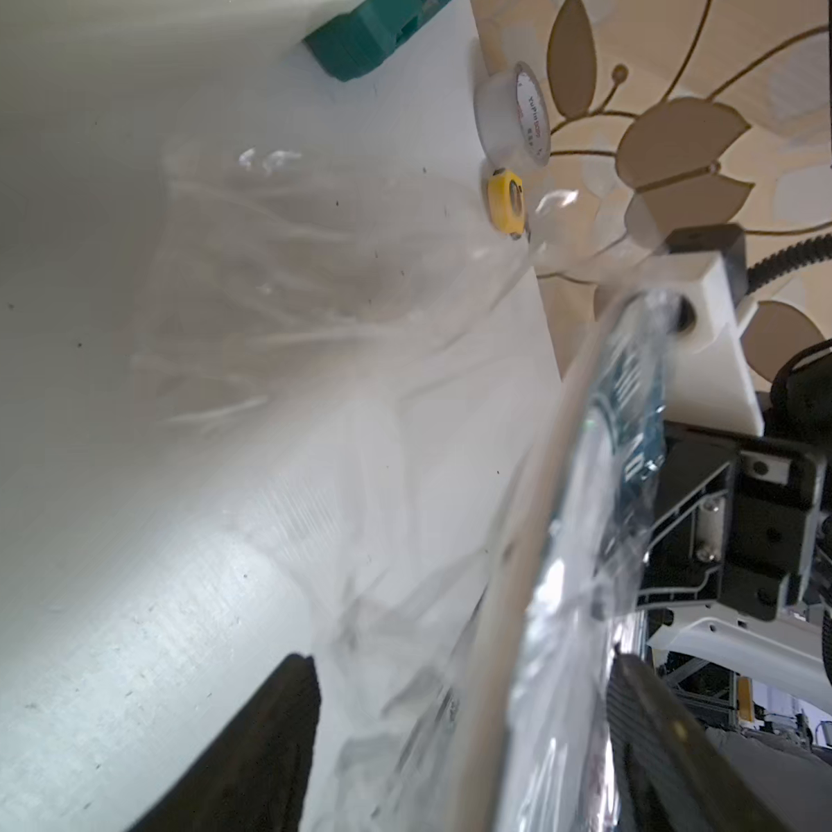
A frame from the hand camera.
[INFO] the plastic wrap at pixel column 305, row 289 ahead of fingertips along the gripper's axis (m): 0.229
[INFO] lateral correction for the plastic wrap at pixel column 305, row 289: left
